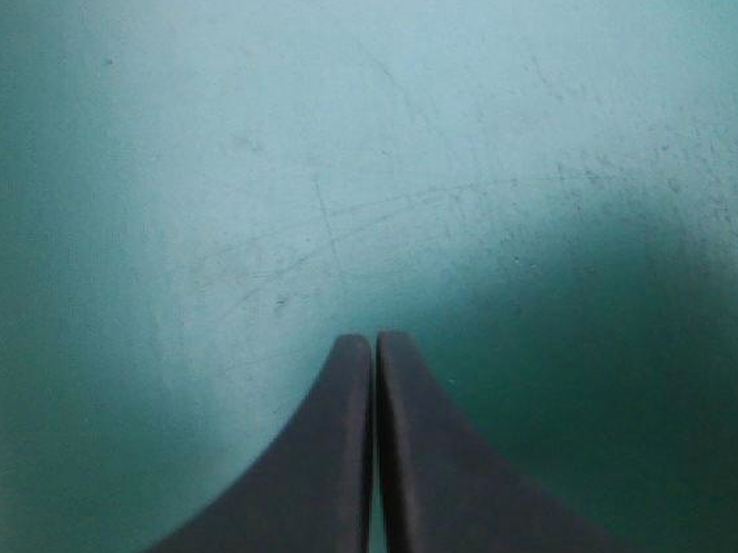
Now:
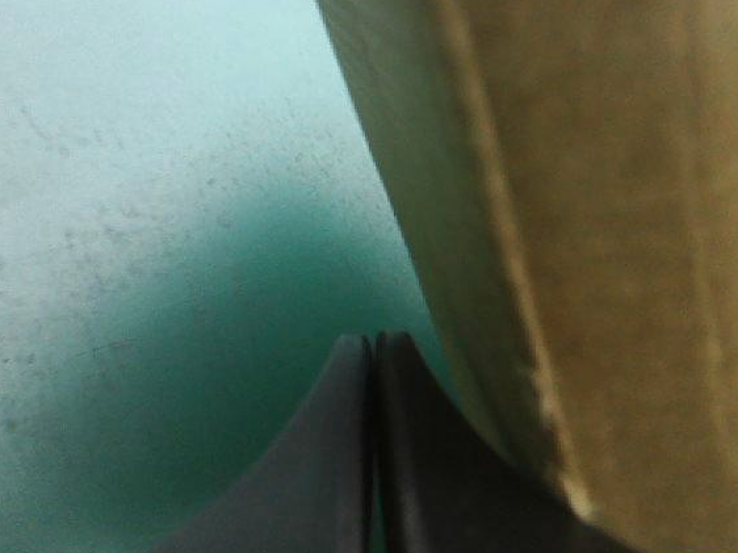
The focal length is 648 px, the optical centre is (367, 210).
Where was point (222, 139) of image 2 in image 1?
[681, 117]
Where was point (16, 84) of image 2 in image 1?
[530, 42]
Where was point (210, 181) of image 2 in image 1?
[669, 154]
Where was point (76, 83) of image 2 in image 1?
[572, 47]
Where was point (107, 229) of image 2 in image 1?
[587, 177]
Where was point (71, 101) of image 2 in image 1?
[568, 63]
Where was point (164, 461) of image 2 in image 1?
[620, 389]
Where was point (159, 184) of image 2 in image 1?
[629, 147]
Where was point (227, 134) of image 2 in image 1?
[686, 113]
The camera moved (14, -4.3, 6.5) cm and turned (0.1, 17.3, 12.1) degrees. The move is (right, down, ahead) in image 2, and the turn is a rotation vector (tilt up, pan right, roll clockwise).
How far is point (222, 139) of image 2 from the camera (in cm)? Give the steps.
Same point in image 1: (681, 117)
Lens distortion: small
Corrected for the turn = (681, 117) rotated by (-0.1, -17.3, -12.1) degrees = (442, 87)
Disparity in x = 442 − 222 = 220 px
Pixels from centre = 442 − 367 = 75 px
Depth = (focal length × move right − pixels from centre × move ahead) ÷ disparity = (648 × 14 − 75 × 6.5) ÷ 220 = (9072 − 487.5) ÷ 220 = 8584.5 ÷ 220 = 39.0 cm
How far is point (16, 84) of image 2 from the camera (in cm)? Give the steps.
Same point in image 1: (530, 42)
Lens distortion: small
Corrected for the turn = (530, 42) rotated by (-0.1, -17.3, -12.1) degrees = (295, 37)
Disparity in x = 295 − 16 = 279 px
Pixels from centre = 295 − 367 = -72 px
Depth = (focal length × move right − pixels from centre × move ahead) ÷ disparity = (648 × 14 − (-72) × 6.5) ÷ 279 = (9072 − (-468)) ÷ 279 = 9540 ÷ 279 = 34.2 cm
